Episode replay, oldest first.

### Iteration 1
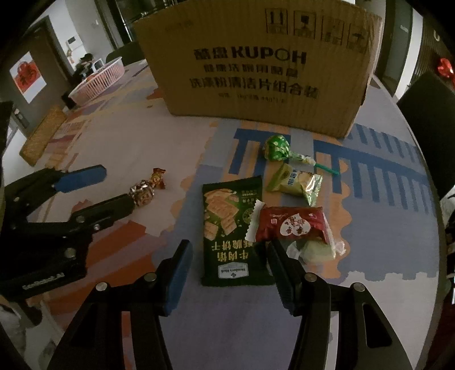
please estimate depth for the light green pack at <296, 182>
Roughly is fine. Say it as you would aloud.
fourteen centimetres

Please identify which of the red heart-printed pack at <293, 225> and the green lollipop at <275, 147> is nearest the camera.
the red heart-printed pack

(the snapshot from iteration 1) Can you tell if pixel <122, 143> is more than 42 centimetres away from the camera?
no

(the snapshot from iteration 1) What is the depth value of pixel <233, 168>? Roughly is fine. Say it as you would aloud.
seventeen centimetres


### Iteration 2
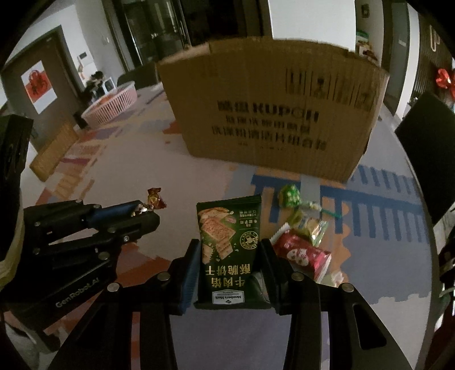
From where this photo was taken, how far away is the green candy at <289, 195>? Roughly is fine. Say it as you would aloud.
seventeen centimetres

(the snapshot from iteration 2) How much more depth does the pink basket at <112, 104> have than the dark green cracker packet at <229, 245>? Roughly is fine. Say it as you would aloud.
thirty-three centimetres

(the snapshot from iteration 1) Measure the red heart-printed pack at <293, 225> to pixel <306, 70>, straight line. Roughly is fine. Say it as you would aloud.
thirteen centimetres

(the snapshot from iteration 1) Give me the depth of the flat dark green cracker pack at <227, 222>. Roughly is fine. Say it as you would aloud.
thirteen centimetres

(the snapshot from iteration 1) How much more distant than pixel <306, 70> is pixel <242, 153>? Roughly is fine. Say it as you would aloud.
six centimetres

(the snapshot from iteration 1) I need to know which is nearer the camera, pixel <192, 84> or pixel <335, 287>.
pixel <335, 287>

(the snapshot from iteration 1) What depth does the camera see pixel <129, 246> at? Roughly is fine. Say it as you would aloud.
fifteen centimetres

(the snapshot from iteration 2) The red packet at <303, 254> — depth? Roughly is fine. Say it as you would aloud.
fourteen centimetres

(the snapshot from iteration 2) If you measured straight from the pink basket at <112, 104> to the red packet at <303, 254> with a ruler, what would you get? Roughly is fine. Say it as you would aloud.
sixty-eight centimetres

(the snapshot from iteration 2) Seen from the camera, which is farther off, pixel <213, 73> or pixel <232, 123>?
pixel <232, 123>

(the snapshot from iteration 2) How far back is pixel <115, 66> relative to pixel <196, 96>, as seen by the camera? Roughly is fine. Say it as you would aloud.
one hundred eleven centimetres

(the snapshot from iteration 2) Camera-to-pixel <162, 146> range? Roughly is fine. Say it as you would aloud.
thirty centimetres

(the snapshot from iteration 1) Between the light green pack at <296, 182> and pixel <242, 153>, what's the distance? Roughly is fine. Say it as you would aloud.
seven centimetres

